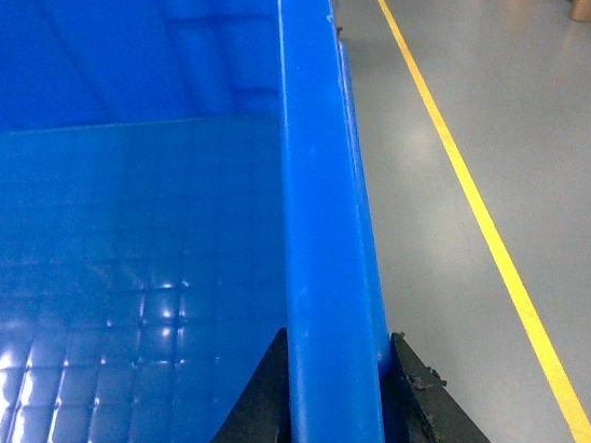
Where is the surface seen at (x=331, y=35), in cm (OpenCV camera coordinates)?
(0.9, -4.6, 10.8)

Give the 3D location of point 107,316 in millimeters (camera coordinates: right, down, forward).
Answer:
(-109, 55, 248)

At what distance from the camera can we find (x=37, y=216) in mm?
283

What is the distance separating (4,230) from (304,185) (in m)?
0.271

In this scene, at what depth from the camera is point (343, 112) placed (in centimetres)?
9.5

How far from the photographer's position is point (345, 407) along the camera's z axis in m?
0.068

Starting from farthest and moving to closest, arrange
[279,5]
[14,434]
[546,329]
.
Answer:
[546,329]
[14,434]
[279,5]

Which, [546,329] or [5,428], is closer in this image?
[5,428]

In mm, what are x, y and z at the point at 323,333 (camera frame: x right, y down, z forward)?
(5, 19, 74)

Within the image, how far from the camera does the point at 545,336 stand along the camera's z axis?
121.9 centimetres

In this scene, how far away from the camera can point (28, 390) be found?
228 millimetres

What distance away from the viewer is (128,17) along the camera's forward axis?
228 mm

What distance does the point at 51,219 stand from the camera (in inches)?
11.06

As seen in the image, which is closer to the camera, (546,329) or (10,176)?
(10,176)

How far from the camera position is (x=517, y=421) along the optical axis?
1.073 meters

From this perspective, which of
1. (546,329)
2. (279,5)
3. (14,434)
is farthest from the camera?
(546,329)

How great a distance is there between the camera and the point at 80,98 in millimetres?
289

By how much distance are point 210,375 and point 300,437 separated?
0.170 meters

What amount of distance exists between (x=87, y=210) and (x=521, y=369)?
47.93 inches

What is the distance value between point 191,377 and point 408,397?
0.570 feet

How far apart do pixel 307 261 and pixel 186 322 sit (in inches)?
7.02
